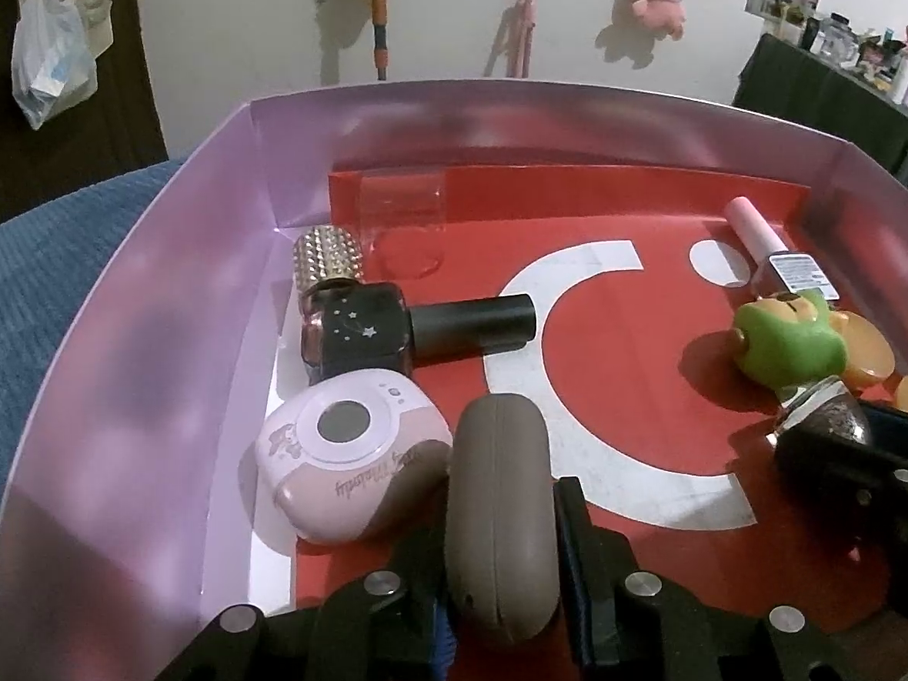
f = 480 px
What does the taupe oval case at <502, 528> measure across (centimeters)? 2.0
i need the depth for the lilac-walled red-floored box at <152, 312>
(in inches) 4.1
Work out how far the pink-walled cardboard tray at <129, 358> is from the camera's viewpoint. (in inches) 3.6
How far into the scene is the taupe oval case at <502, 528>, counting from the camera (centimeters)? 8.0
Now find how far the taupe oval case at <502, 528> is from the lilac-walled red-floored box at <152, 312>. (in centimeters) 11.0
